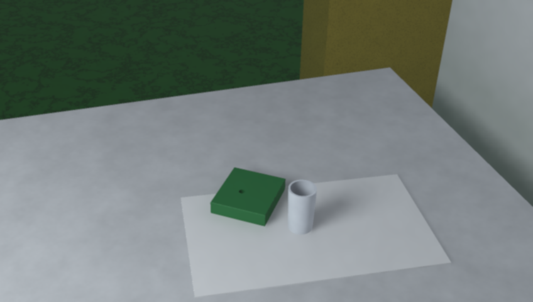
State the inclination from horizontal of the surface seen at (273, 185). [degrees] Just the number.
0
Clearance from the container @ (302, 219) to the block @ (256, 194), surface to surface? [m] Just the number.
0.031
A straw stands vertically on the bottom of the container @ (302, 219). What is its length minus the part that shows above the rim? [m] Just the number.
0.068
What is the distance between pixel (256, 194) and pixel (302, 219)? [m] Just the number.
0.097
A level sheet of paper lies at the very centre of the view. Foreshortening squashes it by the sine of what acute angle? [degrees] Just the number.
34
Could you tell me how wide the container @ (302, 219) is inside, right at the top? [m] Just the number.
0.036
